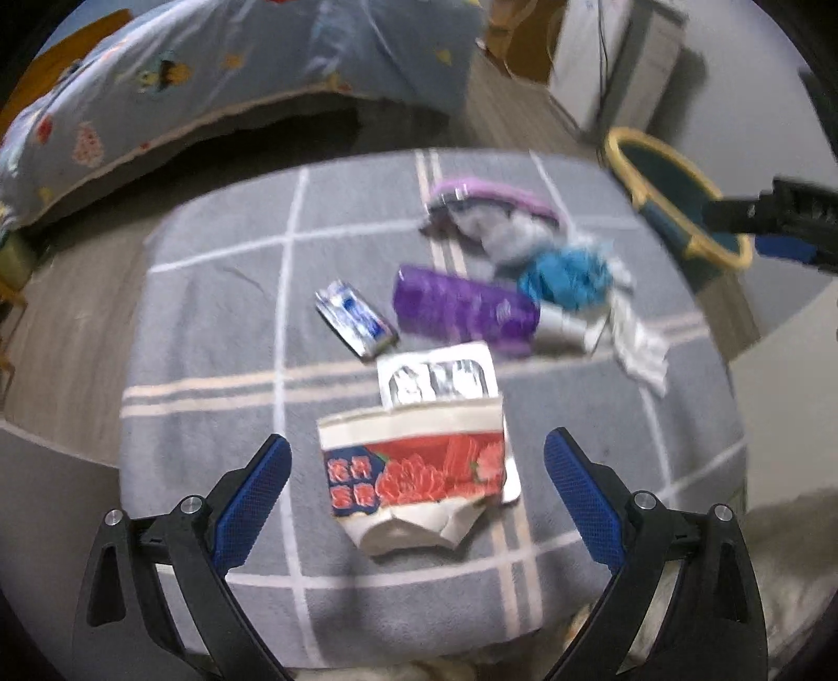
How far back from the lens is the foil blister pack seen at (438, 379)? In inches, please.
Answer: ~7.4 inches
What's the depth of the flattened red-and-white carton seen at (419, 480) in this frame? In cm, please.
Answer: ~13.5 centimetres
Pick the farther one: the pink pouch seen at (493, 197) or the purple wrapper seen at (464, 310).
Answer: the pink pouch
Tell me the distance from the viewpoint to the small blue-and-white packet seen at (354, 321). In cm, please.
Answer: ~19.8 centimetres
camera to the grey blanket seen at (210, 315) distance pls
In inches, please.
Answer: ~8.0 inches
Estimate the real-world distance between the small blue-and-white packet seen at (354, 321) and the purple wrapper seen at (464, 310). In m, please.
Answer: ~0.068 metres
